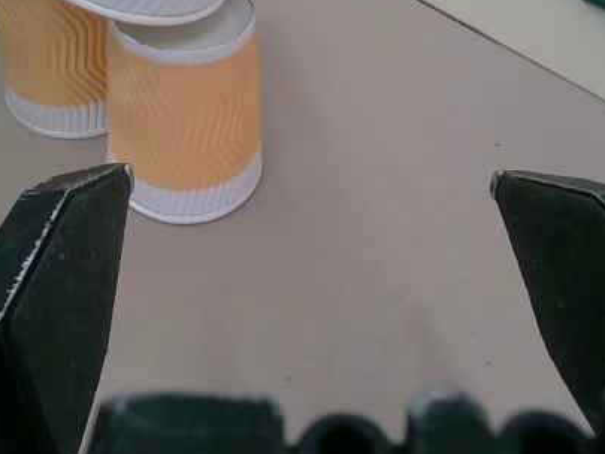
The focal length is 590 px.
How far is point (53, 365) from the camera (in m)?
0.065
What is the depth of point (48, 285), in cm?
6.5
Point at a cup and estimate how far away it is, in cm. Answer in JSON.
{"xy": [184, 81], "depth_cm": 21.4}
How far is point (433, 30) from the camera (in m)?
0.380
